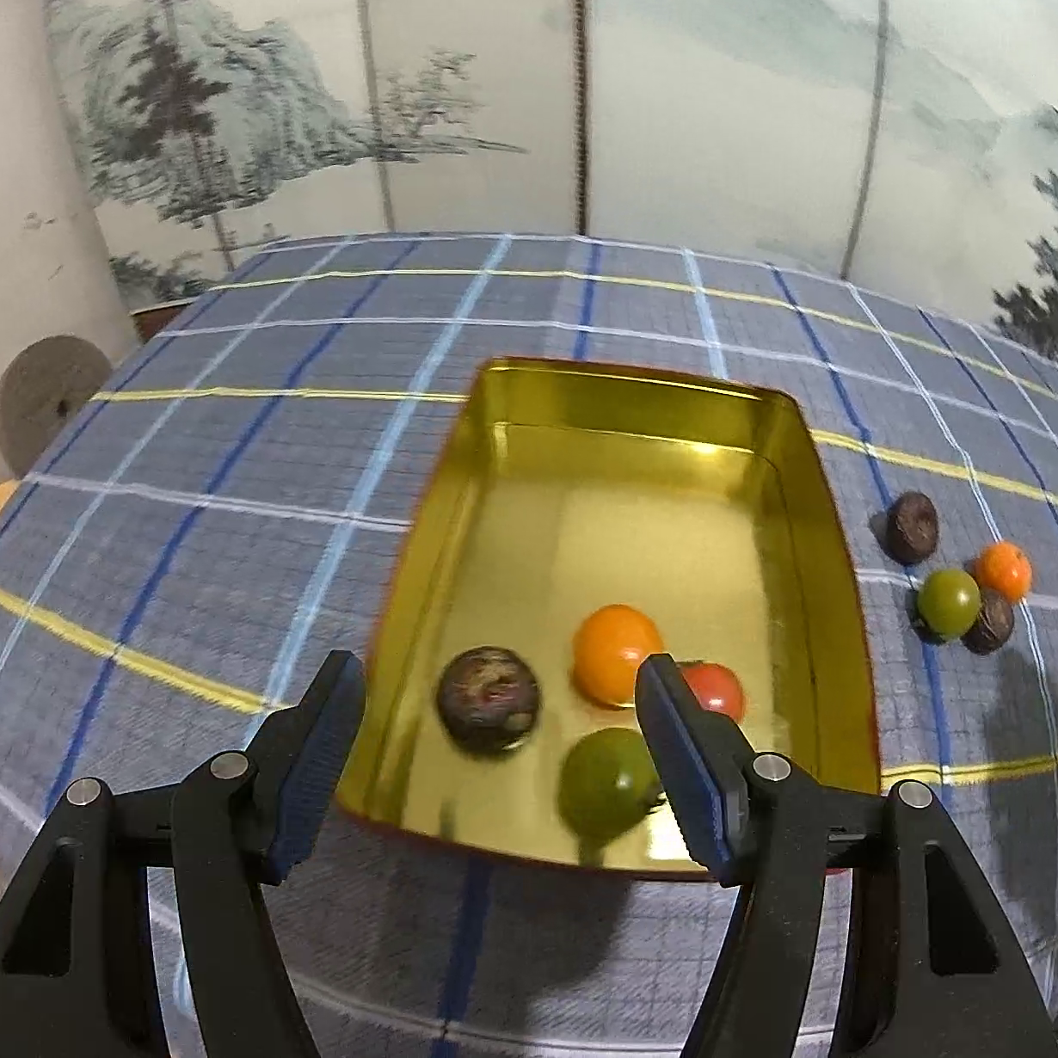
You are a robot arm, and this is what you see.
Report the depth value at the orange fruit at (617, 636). 18.6cm
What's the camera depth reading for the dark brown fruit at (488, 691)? 17.8cm
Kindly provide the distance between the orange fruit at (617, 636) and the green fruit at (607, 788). 5.6cm
